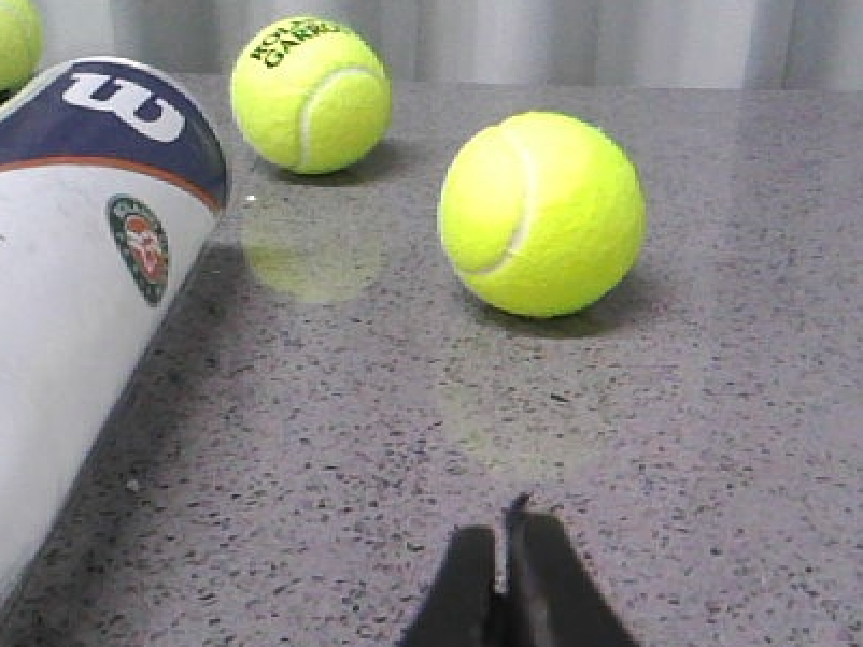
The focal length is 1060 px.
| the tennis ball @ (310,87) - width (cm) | 6.5 |
